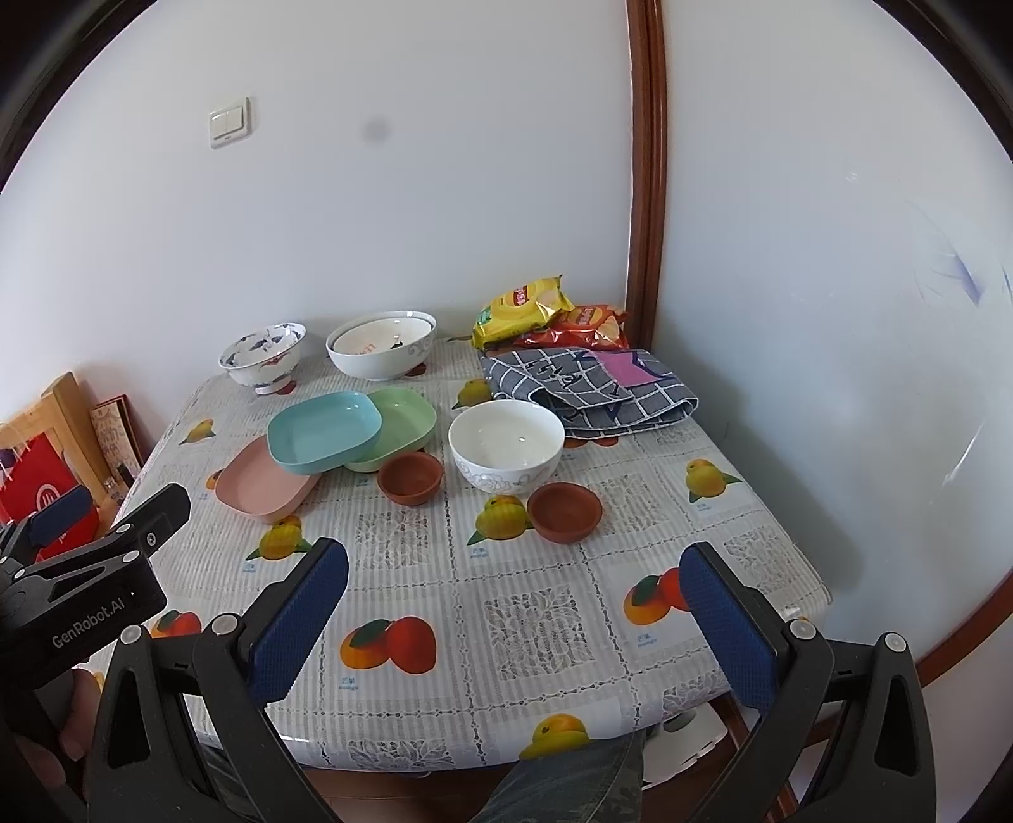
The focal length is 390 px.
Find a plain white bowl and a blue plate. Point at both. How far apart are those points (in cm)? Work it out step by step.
Plain white bowl: at (504, 444), depth ≈ 45.1 cm
Blue plate: at (325, 432), depth ≈ 45.5 cm
Difference across the image ≈ 23.0 cm
Depth difference = 45.5 − 45.1 = 0.4 cm
Distance = √(difference across the image² + depth difference²) = √(23.0² + 0.4²) = 23.0 cm
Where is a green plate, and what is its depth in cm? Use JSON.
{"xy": [406, 413], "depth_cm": 53.9}
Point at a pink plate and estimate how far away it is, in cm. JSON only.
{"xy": [254, 487], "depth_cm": 41.2}
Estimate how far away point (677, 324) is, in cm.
71.6
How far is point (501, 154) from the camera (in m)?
0.596
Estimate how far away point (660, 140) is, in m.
0.564
